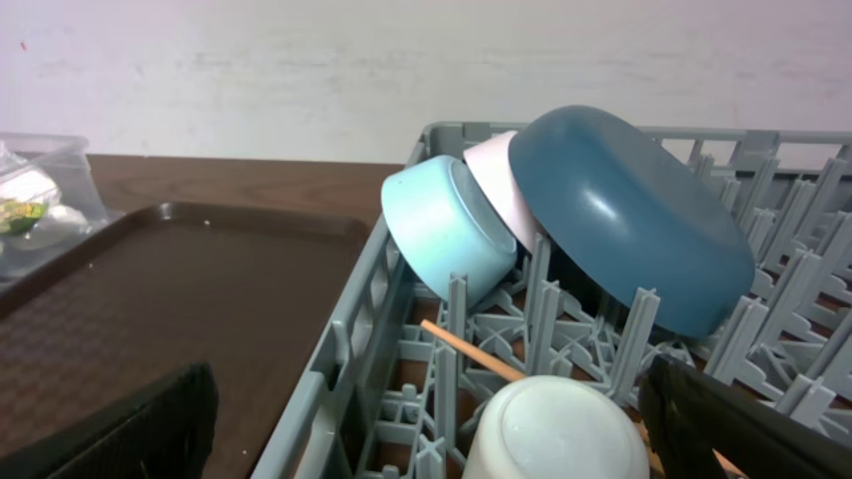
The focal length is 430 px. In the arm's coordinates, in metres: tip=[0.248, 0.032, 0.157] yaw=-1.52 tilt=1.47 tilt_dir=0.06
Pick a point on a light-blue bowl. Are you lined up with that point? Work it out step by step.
Light-blue bowl: pixel (454, 238)
Going straight down, the gripper lands: below the picture
Gap right in the picture ≈ 0.016 m
Gap up in the picture ≈ 0.181 m
Picture right, in the arm's axes = (cos(yaw), sin(yaw)) = (cos(-1.52), sin(-1.52)) = (0.051, -0.999)
Picture up, in the arm's axes = (-sin(yaw), cos(yaw)) = (0.999, 0.051)
Move = gap right × picture right + gap up × picture up = 0.016 × (0.051, -0.999) + 0.181 × (0.999, 0.051) = (0.182, -0.007) m
New position = tip + move = (0.248, 0.032) + (0.182, -0.007) = (0.430, 0.025) m
Distance to move = √(0.182² + (-0.007)²) = 0.182 m
Lined up (within 0.02 m)? 0.182 ≥ 0.02, so no
